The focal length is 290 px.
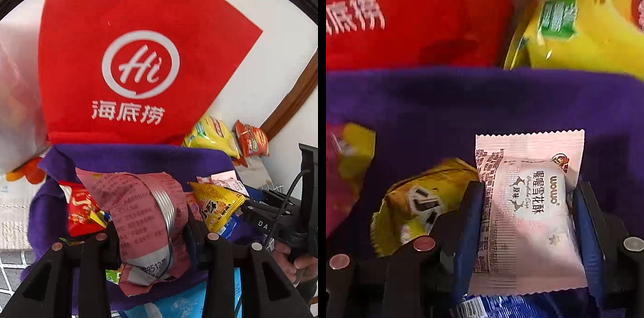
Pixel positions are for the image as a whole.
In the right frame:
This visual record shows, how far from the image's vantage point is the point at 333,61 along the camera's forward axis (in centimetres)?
24.0

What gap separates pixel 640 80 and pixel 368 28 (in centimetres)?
20.1

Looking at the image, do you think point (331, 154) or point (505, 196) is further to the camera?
point (331, 154)

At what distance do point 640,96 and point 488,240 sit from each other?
130 mm

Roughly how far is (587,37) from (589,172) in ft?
0.316

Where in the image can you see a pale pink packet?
(531, 210)

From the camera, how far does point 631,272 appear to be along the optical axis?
6.9 centimetres

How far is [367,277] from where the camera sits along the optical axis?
7.5 cm

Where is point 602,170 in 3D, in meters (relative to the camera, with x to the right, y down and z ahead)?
(0.070, 0.008, 0.164)

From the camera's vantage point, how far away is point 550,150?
0.130 meters

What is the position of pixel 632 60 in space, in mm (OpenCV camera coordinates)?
(102, -68, 174)

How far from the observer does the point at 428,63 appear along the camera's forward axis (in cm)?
21.0

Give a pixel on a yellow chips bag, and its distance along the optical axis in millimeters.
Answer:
[626,32], 176 millimeters

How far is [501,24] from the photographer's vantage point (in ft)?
0.717

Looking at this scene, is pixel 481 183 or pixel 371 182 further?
pixel 371 182

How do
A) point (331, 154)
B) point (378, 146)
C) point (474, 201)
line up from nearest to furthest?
point (474, 201), point (331, 154), point (378, 146)

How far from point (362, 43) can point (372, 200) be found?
12.4 cm

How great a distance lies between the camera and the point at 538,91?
7.38 inches

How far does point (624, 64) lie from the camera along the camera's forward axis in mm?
176

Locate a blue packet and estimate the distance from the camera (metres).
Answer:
(504, 317), 0.134 metres

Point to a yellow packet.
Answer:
[421,205]
